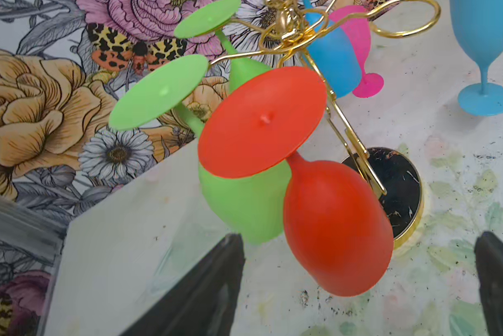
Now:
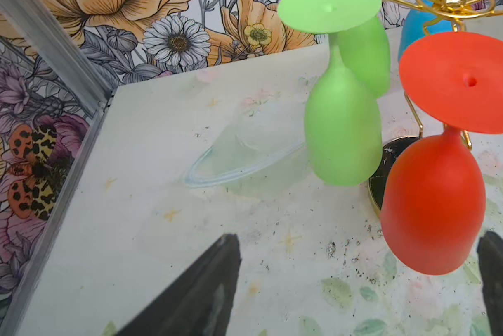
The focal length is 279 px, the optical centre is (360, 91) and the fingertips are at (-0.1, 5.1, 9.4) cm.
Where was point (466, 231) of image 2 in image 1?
[367, 240]
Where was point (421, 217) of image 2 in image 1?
[312, 248]
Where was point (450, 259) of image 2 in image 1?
[364, 273]
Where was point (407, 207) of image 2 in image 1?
[302, 246]
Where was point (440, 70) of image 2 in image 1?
[243, 118]
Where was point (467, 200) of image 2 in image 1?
[350, 212]
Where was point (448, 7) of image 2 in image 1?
[289, 40]
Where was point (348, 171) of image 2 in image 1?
[263, 225]
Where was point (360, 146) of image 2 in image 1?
[262, 198]
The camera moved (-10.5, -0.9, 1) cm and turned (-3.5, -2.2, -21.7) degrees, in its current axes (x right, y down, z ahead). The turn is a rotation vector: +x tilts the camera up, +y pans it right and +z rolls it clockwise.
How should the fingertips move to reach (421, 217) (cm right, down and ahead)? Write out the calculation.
In image 1: (312, 248)
Lens distortion: small
Without the rotation = (312, 248) rotated by (3.5, 2.2, 21.7) degrees = (275, 200)
Shift in x = 275 - 421 = -146 px
Pixels from centre = 275 - 360 = -85 px
Depth = (focal length * move right - pixels from centre * move ahead) / shift = (279 * (-10.5) - (-85) * 1) / (-146) = (-2929.5 - (-85)) / (-146) = -2844.5 / (-146) = 19.5 cm
Right of the camera ≈ 4.3 cm
Down from the camera ≈ 8.2 cm
From the fingertips = (right, down, depth) - fingertips = (4.3, 8.2, 19.5) - (-0.1, 5.1, 9.4) = (4.4, 3.1, 10.1) cm
If I closed now, would that point be between the fingertips? no
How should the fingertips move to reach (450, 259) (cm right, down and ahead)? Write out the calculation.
In image 1: (364, 273)
Lens distortion: small
Without the rotation = (364, 273) rotated by (3.5, 2.2, 21.7) degrees = (312, 241)
Shift in x = 312 - 450 = -138 px
Pixels from centre = 312 - 360 = -48 px
Depth = (focal length * move right - pixels from centre * move ahead) / shift = (279 * (-10.5) - (-48) * 1) / (-138) = (-2929.5 - (-48)) / (-138) = -2881.5 / (-138) = 20.9 cm
Right of the camera ≈ 6.8 cm
Down from the camera ≈ 11.7 cm
From the fingertips = (right, down, depth) - fingertips = (6.8, 11.7, 20.9) - (-0.1, 5.1, 9.4) = (6.9, 6.6, 11.5) cm
If I closed now, would that point be between the fingertips? no
